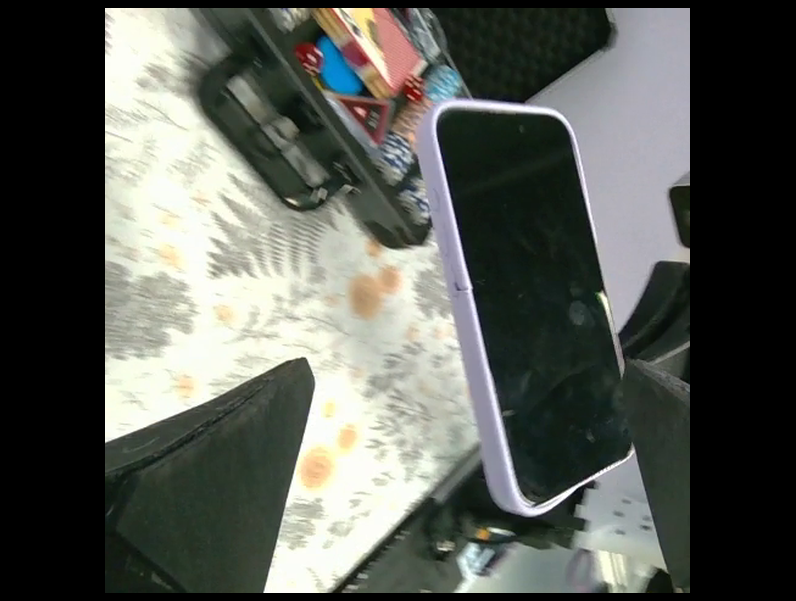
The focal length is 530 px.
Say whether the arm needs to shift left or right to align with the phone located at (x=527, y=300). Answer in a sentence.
I'd say right.
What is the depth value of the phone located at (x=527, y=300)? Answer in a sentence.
Its depth is about 197 millimetres.
